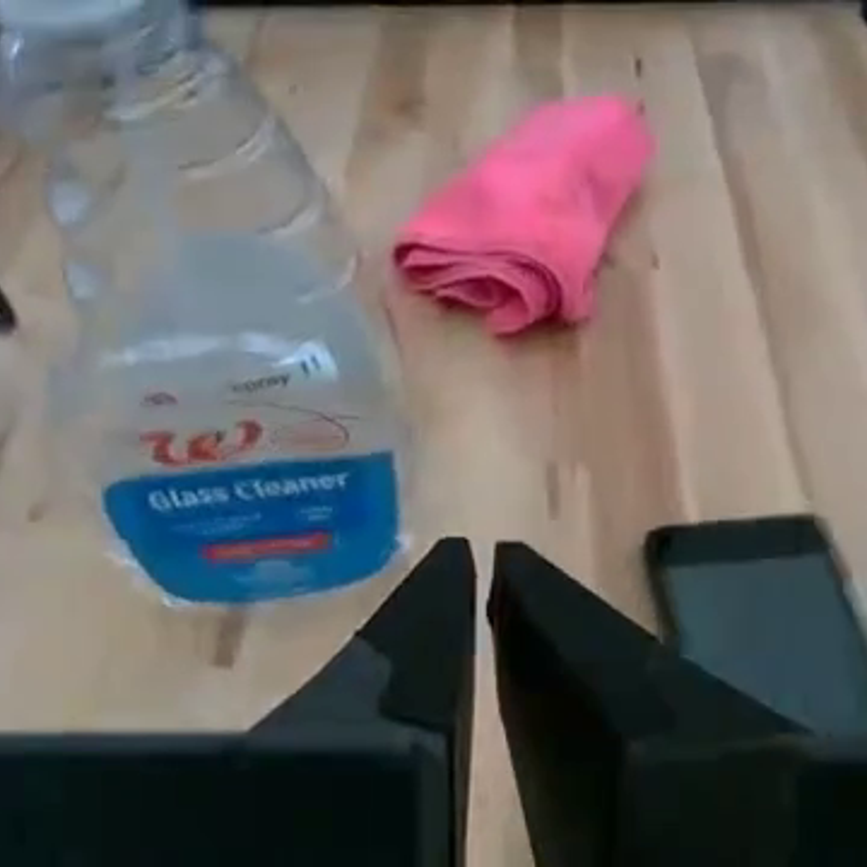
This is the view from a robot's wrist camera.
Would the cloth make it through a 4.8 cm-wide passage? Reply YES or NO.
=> NO
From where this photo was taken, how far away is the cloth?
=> 39.6 cm
